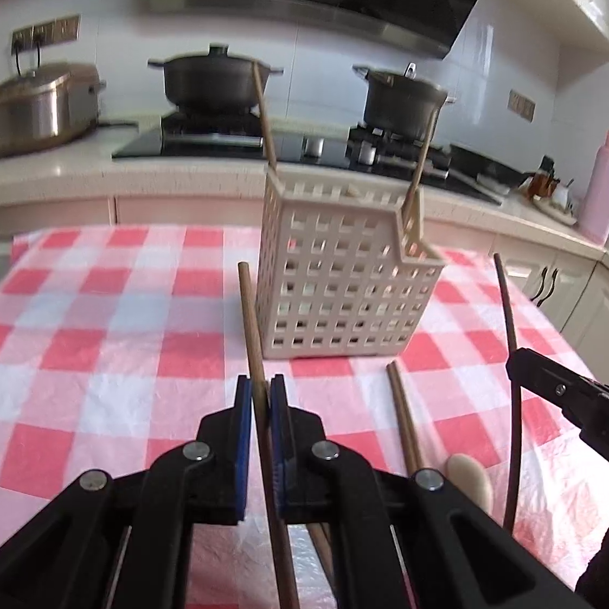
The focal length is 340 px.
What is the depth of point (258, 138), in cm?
62.6
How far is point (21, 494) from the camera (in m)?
0.15
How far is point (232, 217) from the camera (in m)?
0.50
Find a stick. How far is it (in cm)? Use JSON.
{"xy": [511, 345], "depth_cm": 14.9}
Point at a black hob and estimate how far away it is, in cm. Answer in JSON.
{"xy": [228, 146], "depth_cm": 58.5}
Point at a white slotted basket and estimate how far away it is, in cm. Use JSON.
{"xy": [348, 276], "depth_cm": 24.2}
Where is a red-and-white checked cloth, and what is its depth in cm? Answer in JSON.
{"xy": [98, 354], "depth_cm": 27.0}
